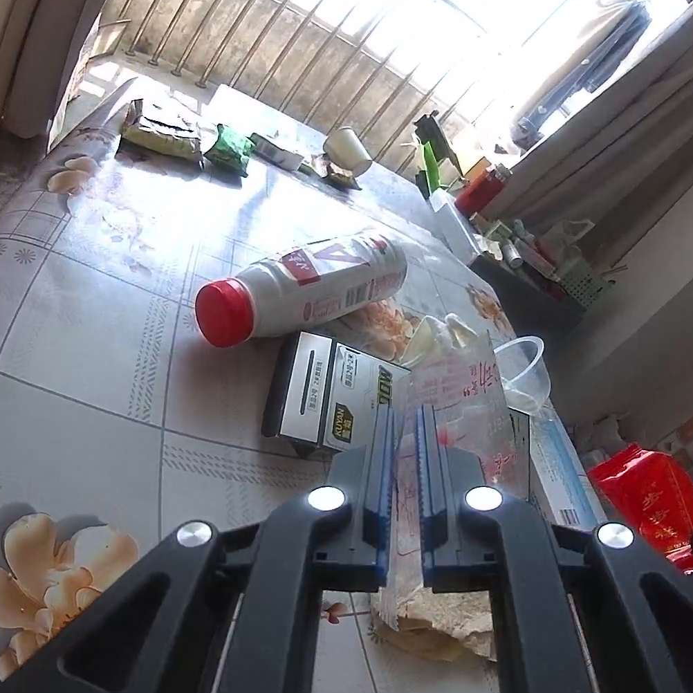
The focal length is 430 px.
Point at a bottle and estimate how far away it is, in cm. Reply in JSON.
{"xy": [313, 283], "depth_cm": 27.4}
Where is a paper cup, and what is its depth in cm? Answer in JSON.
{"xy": [344, 146], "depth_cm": 74.4}
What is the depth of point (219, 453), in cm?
20.3
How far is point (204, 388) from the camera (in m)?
0.224
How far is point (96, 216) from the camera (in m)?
0.241
